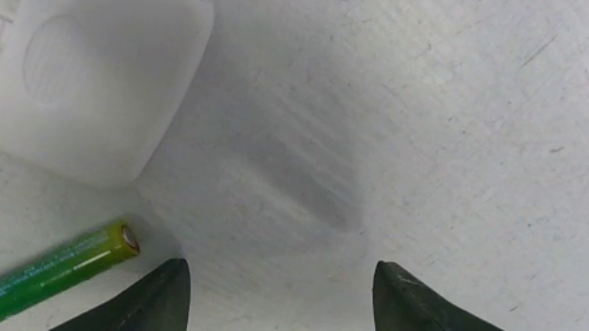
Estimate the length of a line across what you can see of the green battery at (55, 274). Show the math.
Real span ≈ 1.0 cm
Opposite edges: (46, 255), (63, 290)
Apparent span = √((63 - 46)² + (290 - 255)²) = 39 px
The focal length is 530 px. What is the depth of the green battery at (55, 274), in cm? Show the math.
Depth = focal length · real span / apparent span = 530 · 1.0 / 39 = 13.6 cm
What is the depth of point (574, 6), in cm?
13.0
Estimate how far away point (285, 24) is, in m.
0.116
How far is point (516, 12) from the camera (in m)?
0.127
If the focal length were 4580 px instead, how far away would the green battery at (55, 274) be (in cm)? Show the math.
Depth = focal length · real span / apparent span = 4580 · 1.0 / 39 = 117.4 cm
